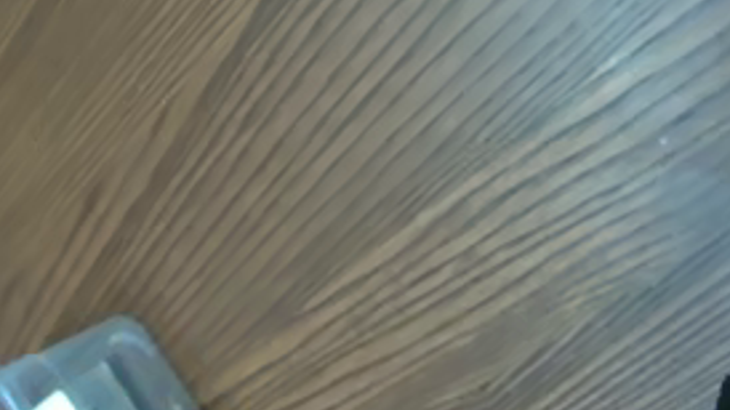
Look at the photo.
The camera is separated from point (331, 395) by 43.0 centimeters.
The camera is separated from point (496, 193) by 36.3 centimeters.
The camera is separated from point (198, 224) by 43.8 centimeters.
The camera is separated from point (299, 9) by 37.8 centimeters.
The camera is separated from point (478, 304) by 38.1 centimeters.
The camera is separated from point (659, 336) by 35.1 centimeters.
